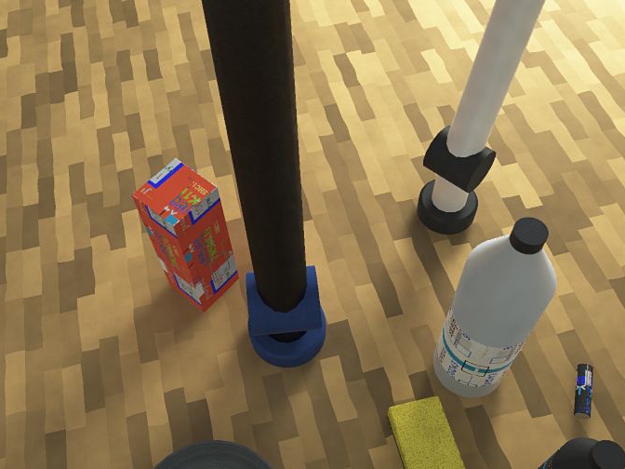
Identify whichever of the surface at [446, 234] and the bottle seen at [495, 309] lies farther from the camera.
The surface at [446, 234]

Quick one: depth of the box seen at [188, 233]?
Approx. 0.737 metres

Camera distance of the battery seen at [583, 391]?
Approx. 0.796 metres

